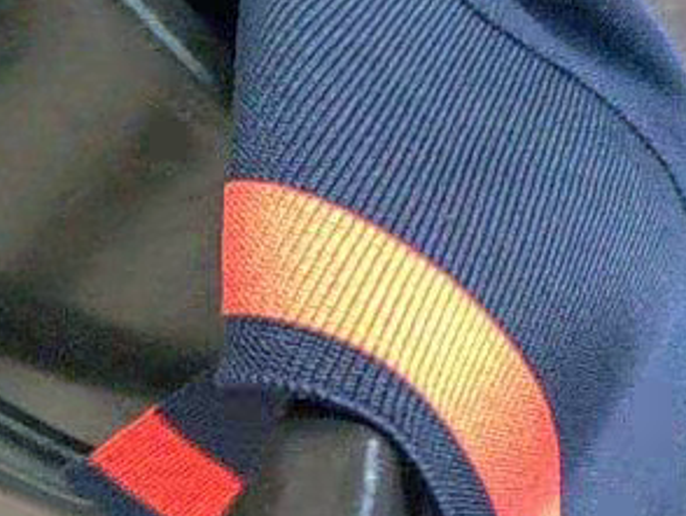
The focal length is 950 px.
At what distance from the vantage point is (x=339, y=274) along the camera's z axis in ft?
0.286

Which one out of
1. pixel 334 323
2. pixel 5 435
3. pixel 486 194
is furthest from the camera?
pixel 5 435

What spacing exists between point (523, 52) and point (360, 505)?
71mm

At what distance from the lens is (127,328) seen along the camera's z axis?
0.467 ft

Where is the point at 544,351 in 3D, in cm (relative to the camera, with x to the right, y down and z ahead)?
(2.3, 1.0, 10.3)

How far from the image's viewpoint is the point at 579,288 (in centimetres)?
11.1

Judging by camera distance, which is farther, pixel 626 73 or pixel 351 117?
pixel 626 73

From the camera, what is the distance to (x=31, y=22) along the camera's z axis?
0.117m

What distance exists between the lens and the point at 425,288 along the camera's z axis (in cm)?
9.1

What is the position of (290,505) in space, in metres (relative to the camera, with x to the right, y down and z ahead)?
(-0.004, 0.018, 0.067)

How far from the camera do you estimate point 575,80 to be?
0.120 m

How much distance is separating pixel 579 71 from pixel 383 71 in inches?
1.14

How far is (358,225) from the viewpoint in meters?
0.092

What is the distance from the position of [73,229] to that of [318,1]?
0.164ft

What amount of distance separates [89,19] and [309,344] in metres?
0.051

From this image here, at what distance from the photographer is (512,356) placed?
9.8cm

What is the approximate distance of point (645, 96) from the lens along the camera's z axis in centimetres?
12.2

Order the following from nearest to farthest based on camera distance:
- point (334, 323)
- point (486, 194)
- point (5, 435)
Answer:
1. point (334, 323)
2. point (486, 194)
3. point (5, 435)

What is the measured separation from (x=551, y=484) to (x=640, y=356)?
0.074ft

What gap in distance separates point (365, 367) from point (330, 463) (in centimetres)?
1.2

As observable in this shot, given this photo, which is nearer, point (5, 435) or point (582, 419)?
point (582, 419)

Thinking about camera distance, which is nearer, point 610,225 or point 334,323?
point 334,323

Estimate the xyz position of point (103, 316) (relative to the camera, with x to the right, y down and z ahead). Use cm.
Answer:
(-3.5, 0.9, 14.4)
